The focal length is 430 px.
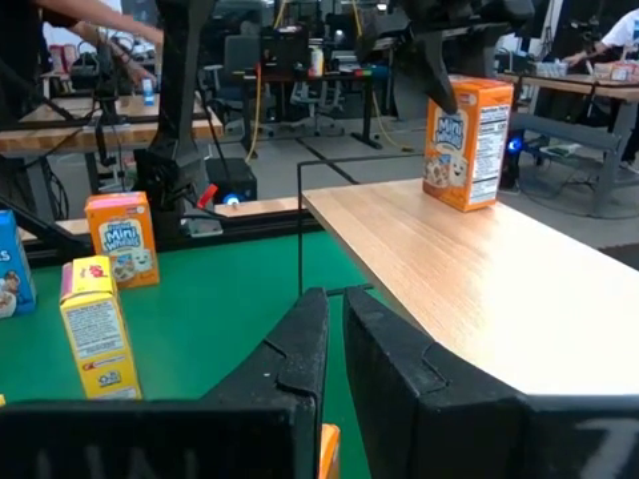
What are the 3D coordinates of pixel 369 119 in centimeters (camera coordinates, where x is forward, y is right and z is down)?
(500.3, 56.8, -137.9)

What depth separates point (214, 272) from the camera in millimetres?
627

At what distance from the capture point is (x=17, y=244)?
1.623 feet

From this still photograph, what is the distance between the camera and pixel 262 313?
534 millimetres

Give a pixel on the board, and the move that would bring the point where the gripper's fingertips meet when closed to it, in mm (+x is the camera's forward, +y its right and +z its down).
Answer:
(530,280), offset (216, 149, 11)

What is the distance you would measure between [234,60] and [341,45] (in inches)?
48.70

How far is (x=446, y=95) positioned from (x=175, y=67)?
1.183 feet

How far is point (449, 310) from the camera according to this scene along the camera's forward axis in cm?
28.8

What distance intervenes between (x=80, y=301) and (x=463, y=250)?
0.314m

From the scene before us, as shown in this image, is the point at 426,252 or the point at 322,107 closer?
the point at 426,252

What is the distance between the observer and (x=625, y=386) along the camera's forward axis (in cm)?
22.7

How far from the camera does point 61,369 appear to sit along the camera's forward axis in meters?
0.435

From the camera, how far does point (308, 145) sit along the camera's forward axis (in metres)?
4.714

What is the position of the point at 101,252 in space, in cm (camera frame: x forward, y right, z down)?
(54.4, -27.8, 1.6)

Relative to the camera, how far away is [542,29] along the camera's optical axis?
12.319 feet

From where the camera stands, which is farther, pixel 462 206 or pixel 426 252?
pixel 462 206

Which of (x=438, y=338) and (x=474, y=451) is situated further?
(x=438, y=338)

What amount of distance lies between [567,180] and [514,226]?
12.286 ft
